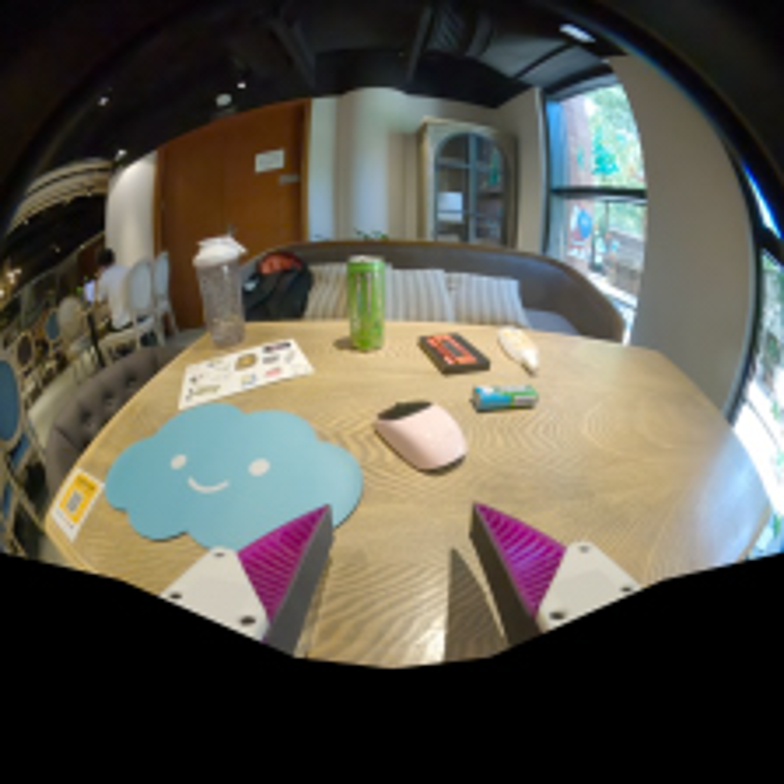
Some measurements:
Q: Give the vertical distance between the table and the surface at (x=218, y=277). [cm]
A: It's 14.2 cm up.
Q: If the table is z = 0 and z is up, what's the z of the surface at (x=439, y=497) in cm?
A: It's 0.0 cm up.
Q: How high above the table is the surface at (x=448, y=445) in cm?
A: Its height is 2.0 cm.
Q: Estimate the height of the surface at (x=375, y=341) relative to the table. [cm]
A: It's 1.7 cm up.
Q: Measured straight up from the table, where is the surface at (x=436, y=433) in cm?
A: It's 2.6 cm up.
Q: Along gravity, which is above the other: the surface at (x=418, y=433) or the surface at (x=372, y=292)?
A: It's the surface at (x=372, y=292).
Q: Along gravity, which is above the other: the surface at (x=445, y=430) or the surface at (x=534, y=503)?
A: It's the surface at (x=445, y=430).
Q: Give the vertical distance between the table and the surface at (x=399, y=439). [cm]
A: Its height is 1.7 cm.
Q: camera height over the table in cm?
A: It's 21.1 cm up.
